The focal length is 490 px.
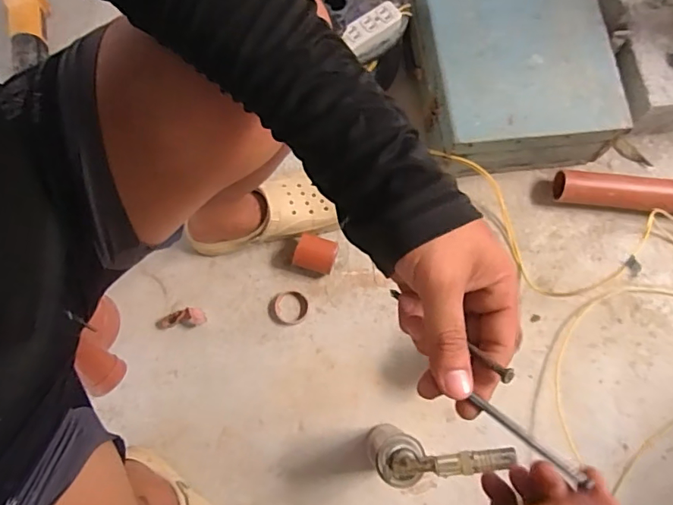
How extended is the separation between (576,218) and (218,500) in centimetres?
77.2

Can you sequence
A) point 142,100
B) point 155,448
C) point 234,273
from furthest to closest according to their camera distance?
point 234,273, point 155,448, point 142,100

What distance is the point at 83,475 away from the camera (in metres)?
0.412

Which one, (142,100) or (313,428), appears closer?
(142,100)

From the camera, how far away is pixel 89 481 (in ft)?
1.347

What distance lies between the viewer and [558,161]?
880mm

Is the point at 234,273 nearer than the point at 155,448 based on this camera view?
No

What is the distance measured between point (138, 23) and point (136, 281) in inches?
21.99

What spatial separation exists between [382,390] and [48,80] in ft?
2.016

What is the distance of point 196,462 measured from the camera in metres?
0.748

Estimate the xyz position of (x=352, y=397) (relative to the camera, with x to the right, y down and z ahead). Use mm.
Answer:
(25, 239, 785)

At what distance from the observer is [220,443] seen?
75.8cm

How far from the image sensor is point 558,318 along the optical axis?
2.746 ft

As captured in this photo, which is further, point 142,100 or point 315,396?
point 315,396

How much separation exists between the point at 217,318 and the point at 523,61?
0.668 m

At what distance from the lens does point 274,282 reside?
0.836 m

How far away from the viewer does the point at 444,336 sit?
10.33 inches

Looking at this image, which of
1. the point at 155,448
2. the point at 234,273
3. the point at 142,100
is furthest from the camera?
the point at 234,273

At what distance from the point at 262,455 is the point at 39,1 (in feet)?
2.945

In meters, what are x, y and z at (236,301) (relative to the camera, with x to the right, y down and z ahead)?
(-0.172, 0.086, 0.825)

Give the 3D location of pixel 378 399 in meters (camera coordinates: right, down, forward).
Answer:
(0.069, 0.242, 0.783)

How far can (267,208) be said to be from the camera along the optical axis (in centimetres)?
75.8

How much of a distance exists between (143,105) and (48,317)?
0.635ft
